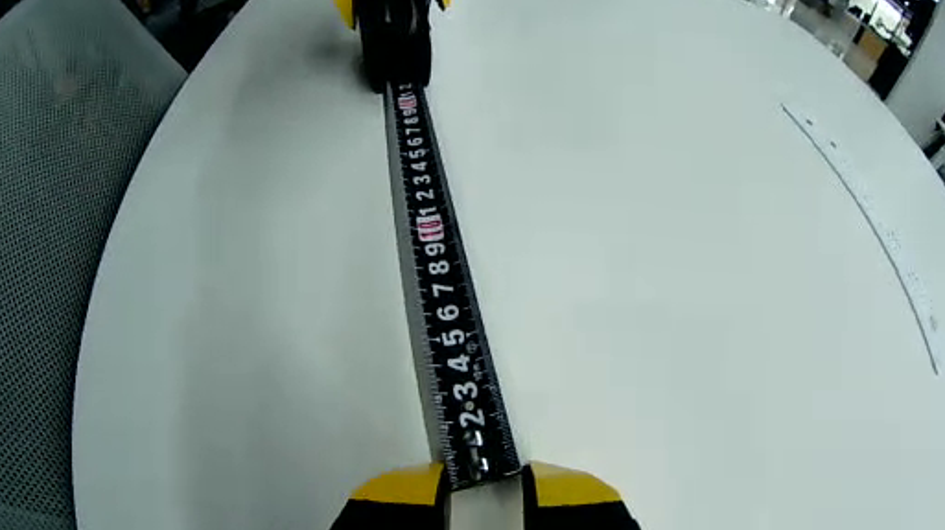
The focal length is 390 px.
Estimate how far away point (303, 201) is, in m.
0.19
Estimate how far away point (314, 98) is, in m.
0.24
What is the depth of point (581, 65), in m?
0.26
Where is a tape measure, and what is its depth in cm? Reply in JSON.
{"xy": [452, 356], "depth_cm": 13.7}
